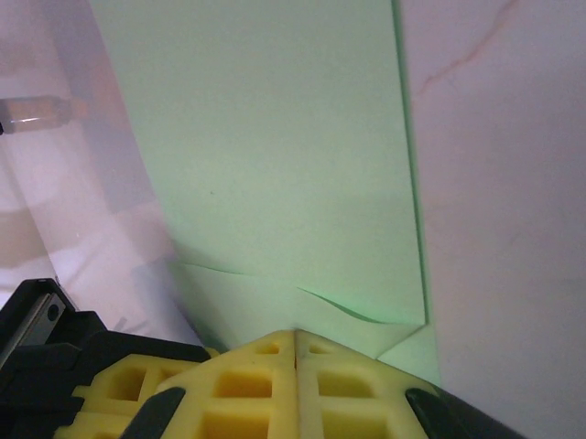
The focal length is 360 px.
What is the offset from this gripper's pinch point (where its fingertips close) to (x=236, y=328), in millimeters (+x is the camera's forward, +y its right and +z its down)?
(30, -20, 4)

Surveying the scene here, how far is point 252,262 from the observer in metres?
0.10

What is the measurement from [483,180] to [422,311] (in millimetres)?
26

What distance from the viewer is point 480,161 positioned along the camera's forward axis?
1.83 inches

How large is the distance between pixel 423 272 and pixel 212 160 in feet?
0.20

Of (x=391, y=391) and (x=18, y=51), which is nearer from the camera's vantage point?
(x=391, y=391)

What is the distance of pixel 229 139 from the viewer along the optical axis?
8.7cm

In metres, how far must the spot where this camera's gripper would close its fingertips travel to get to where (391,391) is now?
0.04

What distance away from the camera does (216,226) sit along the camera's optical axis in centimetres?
10.8

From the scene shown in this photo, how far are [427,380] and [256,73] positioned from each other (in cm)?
6.8

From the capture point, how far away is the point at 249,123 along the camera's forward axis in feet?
0.26

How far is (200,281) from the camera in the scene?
13.3 cm

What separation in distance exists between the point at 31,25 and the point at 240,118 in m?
0.18

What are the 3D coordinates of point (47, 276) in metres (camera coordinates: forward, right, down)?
(0.641, -0.439, 0.103)

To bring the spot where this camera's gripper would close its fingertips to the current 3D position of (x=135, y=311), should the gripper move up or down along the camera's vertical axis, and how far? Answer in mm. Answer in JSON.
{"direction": "down", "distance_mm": 28}

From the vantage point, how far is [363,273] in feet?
0.23

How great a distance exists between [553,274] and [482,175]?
0.01 meters

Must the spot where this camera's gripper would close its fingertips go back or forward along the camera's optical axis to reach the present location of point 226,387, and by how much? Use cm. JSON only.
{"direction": "back", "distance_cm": 2.2}

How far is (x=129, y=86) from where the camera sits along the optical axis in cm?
11.9

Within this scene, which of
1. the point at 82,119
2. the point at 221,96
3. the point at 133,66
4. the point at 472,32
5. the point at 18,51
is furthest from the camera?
the point at 18,51

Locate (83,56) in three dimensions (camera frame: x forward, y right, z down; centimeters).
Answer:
(14.3, -8.3, -6.6)

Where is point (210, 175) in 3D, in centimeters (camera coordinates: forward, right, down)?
(10.0, -2.3, -1.2)

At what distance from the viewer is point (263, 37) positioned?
0.07m

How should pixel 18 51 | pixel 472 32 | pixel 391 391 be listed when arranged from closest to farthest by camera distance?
pixel 472 32 → pixel 391 391 → pixel 18 51

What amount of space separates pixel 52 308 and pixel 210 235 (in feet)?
0.24

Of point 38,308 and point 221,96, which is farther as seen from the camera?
point 38,308

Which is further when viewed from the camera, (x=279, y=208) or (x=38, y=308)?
(x=38, y=308)
